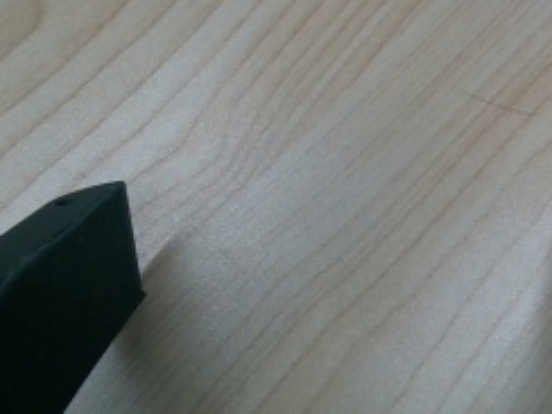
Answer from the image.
Pixel (231, 211) lies at roughly 0.11 meters from the camera.
The 3D distance between pixel (231, 211) and pixel (55, 89) comes to 0.06 meters.
Along the camera's viewing axis, pixel (501, 191) is 0.10 meters out.
The real-world distance between pixel (64, 161) and pixel (392, 37) is approximately 0.08 meters.
Straight-line distance, pixel (392, 35) to pixel (116, 231): 0.08 meters.
Measured from the camera, pixel (64, 161) is 0.12 meters away.
Seen from the camera, of pixel (116, 231) and pixel (392, 37) the further one is pixel (392, 37).
